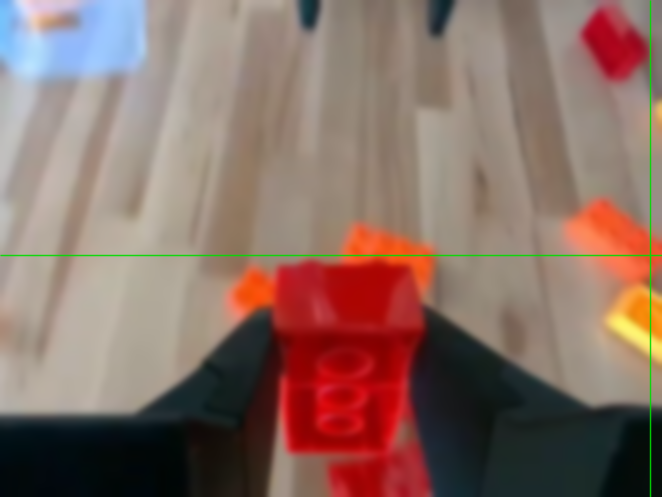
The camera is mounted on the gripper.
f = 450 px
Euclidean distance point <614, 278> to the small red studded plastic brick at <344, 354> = 33.9 cm
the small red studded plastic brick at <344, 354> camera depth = 9.6 cm
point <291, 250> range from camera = 34.5 cm
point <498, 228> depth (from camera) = 36.7 cm
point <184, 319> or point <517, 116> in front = point <184, 319>
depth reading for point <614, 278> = 35.7 cm
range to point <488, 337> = 33.0 cm
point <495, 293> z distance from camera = 34.5 cm
